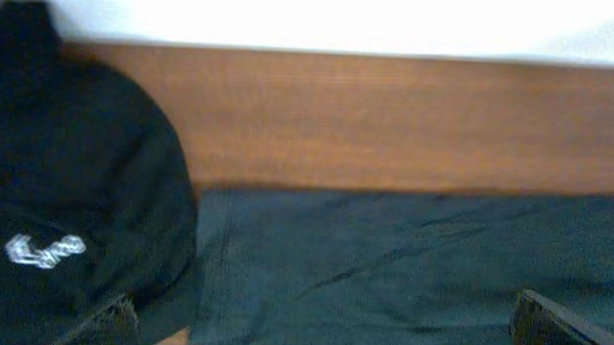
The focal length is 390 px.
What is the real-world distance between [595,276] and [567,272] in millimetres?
23

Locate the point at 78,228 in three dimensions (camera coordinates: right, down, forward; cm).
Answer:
(-15.8, 3.9, 27.6)

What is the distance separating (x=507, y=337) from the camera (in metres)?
0.287

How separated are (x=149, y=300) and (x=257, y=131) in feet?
0.481

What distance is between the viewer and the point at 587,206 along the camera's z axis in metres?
0.310

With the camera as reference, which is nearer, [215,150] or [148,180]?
[148,180]

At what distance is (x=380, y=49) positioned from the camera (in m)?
0.336

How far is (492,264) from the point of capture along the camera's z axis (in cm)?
29.9

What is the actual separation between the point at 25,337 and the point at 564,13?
0.437 meters

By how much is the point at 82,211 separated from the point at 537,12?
14.18 inches

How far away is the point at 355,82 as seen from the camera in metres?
0.330

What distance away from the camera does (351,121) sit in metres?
0.323

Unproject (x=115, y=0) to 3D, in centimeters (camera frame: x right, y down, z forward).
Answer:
(-13.6, -12.3, 28.4)

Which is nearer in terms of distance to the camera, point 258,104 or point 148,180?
point 148,180

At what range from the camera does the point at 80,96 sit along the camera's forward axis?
0.305 m

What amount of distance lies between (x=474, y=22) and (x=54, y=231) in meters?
0.341

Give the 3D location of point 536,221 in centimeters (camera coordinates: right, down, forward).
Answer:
(18.8, 4.0, 30.7)

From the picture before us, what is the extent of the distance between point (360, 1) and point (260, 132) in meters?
0.124

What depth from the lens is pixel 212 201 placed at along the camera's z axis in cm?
30.2

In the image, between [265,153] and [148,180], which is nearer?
[148,180]

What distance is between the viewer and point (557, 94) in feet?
1.105
